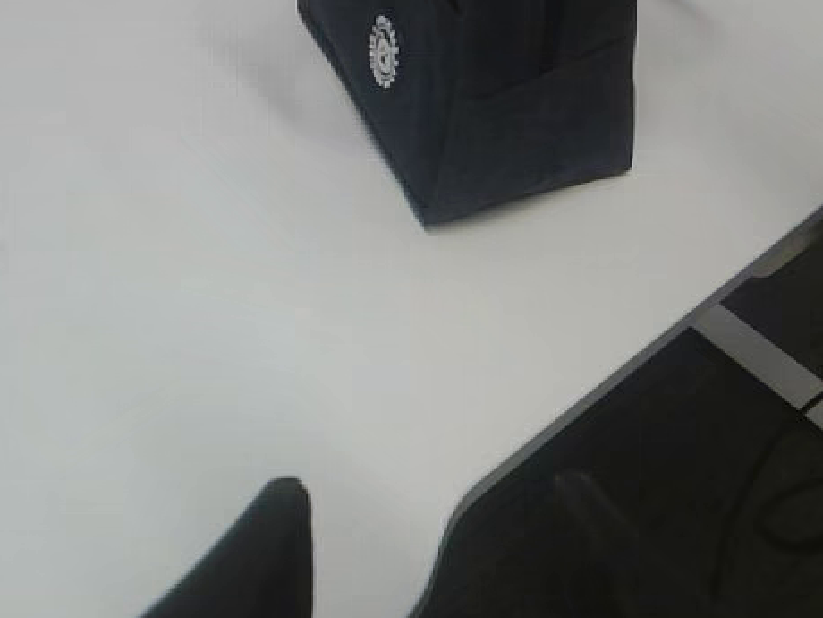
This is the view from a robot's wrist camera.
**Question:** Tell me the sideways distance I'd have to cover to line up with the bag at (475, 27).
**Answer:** 0.9 inches right to line up with the bag at (475, 27).

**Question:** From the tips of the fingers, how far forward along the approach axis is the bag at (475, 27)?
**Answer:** The bag at (475, 27) is 11.7 inches ahead.

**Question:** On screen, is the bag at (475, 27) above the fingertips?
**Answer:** Yes.

